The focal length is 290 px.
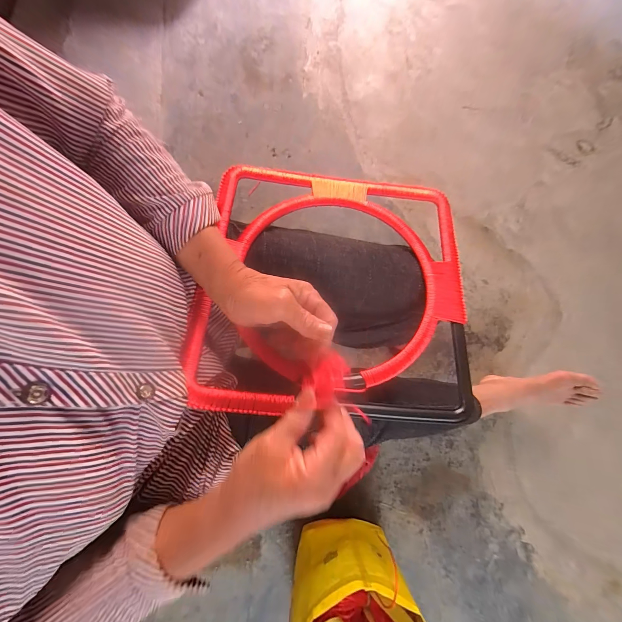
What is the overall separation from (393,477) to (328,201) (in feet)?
2.150

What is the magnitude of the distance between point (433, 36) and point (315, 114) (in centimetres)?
55.4

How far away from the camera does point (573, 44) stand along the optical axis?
98.6 cm

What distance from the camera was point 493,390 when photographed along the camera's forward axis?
660 mm

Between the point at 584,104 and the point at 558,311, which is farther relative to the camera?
the point at 584,104

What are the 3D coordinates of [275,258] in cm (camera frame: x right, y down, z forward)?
(-4.5, -6.7, 36.3)

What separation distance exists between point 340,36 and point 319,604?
1551 mm

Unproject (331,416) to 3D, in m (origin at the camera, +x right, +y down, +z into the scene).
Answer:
(0.018, 0.091, 0.245)

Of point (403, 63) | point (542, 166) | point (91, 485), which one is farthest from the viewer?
point (403, 63)

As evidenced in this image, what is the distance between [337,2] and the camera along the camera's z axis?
1.018m

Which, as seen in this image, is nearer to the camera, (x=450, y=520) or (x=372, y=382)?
(x=372, y=382)

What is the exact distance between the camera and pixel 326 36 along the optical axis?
97.7 centimetres

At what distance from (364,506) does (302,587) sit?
0.230 m

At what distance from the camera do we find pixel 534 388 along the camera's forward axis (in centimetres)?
64.4

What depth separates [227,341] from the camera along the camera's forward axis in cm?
33.8

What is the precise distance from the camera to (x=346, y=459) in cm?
24.6

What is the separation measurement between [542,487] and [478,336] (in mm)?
391

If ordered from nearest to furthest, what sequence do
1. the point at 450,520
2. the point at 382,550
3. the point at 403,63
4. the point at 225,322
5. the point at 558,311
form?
the point at 225,322 → the point at 382,550 → the point at 450,520 → the point at 558,311 → the point at 403,63

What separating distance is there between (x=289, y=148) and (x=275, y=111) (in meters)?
0.133

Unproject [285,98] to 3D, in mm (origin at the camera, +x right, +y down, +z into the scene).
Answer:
(-86, -701, 942)

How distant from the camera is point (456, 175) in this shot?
843 millimetres

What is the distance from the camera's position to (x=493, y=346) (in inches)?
30.57

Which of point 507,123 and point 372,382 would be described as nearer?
point 372,382
